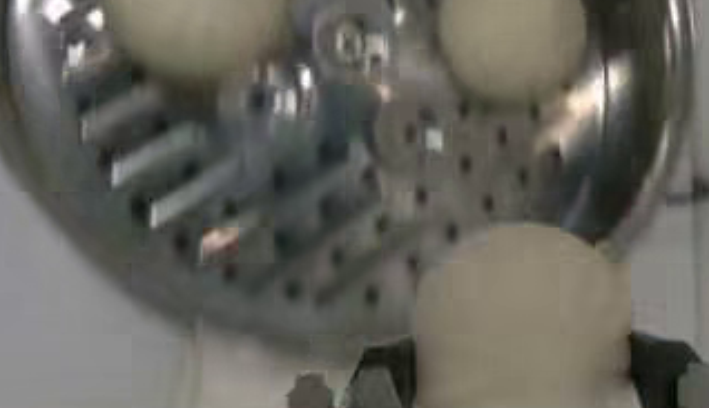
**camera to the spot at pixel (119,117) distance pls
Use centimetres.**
33.2

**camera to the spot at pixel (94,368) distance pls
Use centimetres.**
45.7

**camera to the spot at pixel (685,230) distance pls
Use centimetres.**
54.1

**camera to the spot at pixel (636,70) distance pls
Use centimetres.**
33.6

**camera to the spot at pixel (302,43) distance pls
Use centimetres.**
35.4

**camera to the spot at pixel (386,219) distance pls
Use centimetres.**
35.1

